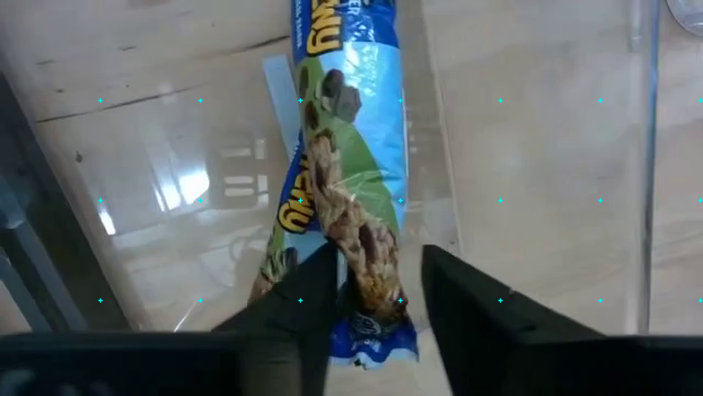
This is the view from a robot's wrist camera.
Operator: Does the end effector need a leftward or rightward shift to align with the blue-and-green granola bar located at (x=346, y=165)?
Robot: Left, I think.
